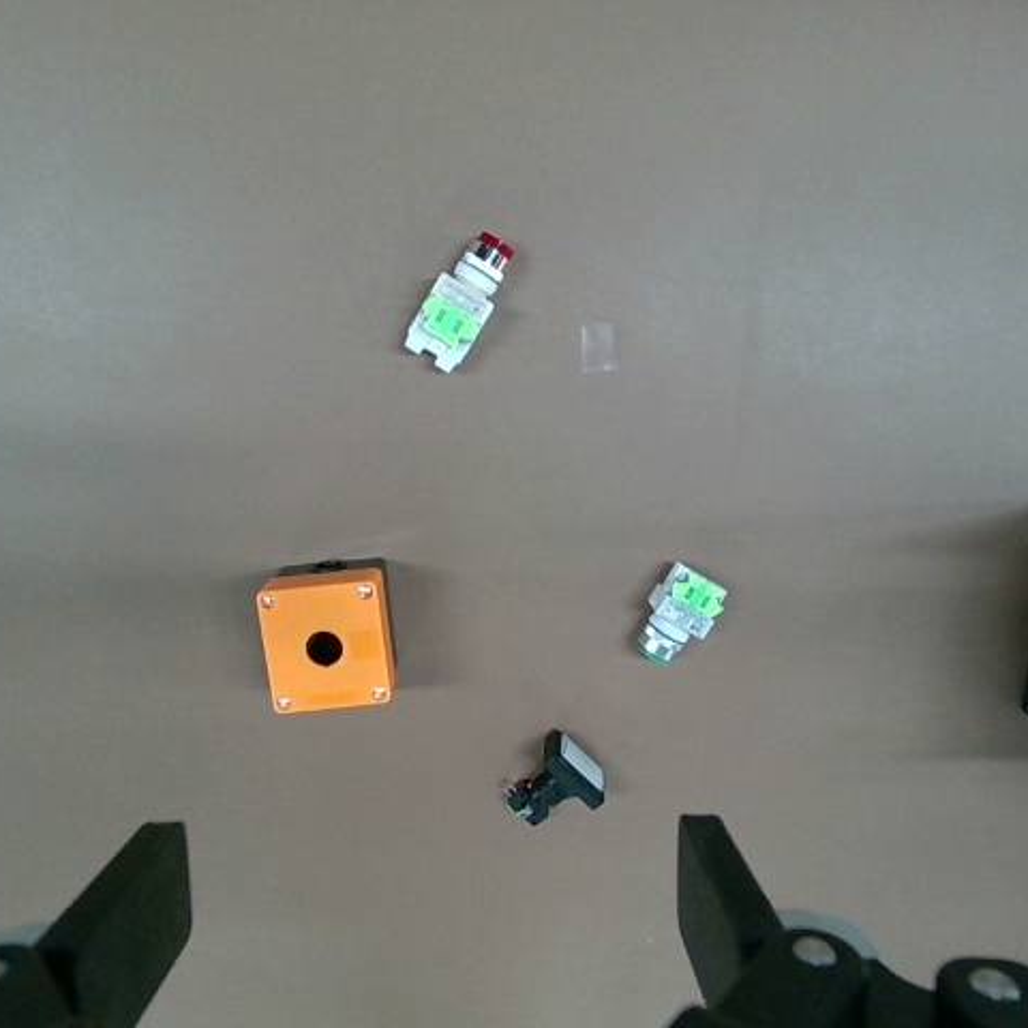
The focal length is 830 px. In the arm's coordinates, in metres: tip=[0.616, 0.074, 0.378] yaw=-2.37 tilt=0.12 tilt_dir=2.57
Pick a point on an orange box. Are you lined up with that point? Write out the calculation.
Orange box: pixel (324, 620)
Where the gripper would land: (459, 499)
Offset right in the picture ≈ -0.081 m
Offset up in the picture ≈ -0.058 m
Picture right, in the arm's axes = (cos(yaw), sin(yaw)) = (cos(-2.37), sin(-2.37)) = (-0.717, -0.697)
Picture up, in the arm's axes = (-sin(yaw), cos(yaw)) = (0.697, -0.717)
Move = offset right * picture right + offset up * picture up = -0.081 * (-0.717, -0.697) + (-0.058) * (0.697, -0.717) = (0.018, 0.098) m
New position = tip + move = (0.616, 0.074) + (0.018, 0.098) = (0.634, 0.172) m
Length of the move = sqrt(0.018^2 + 0.098^2) = 0.100 m
Lined up (within 0.02 m)? 0.100 >= 0.02, so no
